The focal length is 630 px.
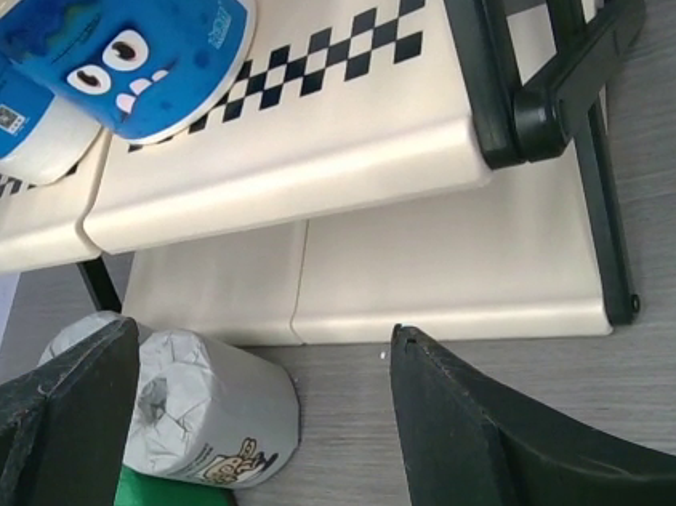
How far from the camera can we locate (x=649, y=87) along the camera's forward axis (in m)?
0.442

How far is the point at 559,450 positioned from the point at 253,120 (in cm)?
24.6

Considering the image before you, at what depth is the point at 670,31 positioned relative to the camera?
0.449 m

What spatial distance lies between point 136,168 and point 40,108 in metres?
0.069

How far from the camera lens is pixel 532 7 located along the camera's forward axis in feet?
1.610

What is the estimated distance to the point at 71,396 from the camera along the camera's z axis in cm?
9.8

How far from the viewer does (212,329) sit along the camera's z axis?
55.7cm

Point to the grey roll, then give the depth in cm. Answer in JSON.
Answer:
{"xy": [207, 404], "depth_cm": 40.4}

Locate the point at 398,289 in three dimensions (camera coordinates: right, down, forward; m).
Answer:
(0.042, 0.026, 0.461)

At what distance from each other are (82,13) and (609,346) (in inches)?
13.48

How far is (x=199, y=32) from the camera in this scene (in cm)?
29.5

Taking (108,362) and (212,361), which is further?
(212,361)

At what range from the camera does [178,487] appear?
43.7 centimetres

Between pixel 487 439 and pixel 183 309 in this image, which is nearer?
pixel 487 439

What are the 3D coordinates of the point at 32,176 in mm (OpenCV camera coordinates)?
(-195, -49, 383)

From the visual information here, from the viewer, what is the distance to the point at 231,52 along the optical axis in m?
0.312

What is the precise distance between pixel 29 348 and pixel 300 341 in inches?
16.61

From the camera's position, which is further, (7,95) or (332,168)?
(7,95)
